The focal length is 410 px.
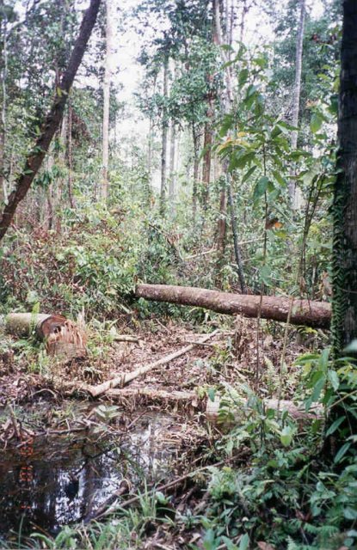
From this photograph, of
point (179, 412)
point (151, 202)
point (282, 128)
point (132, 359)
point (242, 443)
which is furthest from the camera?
point (151, 202)

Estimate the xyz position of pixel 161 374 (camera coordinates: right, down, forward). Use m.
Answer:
(-0.23, 1.33, 5.46)

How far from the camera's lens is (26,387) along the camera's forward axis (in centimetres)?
491

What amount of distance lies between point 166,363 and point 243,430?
9.80 feet

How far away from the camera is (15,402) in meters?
4.64

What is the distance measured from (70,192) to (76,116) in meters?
7.11

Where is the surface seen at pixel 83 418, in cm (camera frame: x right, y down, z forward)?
(-99, 149, 422)

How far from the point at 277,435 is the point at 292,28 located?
58.1 feet

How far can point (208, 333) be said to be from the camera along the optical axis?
23.0 feet

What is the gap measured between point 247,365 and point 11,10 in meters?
4.37

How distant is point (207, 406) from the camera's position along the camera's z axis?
11.7ft

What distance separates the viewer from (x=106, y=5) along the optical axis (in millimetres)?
15688

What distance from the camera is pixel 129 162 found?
2139cm

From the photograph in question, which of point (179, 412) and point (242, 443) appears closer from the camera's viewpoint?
point (242, 443)

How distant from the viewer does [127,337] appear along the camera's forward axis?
6734 millimetres

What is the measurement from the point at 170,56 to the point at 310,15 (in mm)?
7189

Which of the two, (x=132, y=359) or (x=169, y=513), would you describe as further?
(x=132, y=359)

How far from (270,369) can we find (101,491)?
2193 mm

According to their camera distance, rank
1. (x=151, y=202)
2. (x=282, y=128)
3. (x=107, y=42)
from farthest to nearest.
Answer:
(x=107, y=42)
(x=151, y=202)
(x=282, y=128)

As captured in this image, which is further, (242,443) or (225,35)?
(225,35)

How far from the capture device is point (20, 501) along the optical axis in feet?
9.78

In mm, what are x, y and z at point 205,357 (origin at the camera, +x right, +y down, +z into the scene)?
(396, 1221, 6043)

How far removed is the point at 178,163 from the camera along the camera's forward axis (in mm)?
36625
